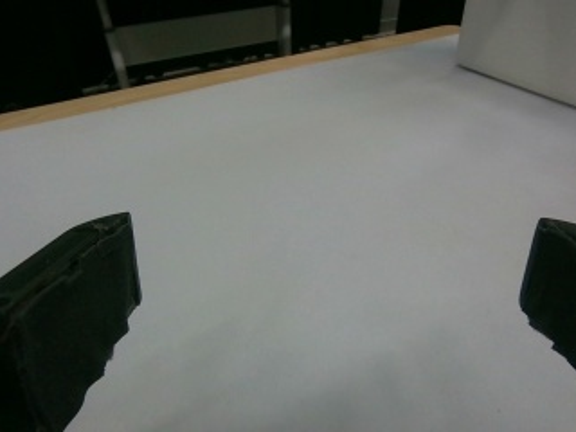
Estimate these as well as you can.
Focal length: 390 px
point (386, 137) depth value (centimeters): 33.2
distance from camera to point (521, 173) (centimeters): 28.7
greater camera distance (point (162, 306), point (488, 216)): point (488, 216)
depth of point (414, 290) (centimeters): 20.4
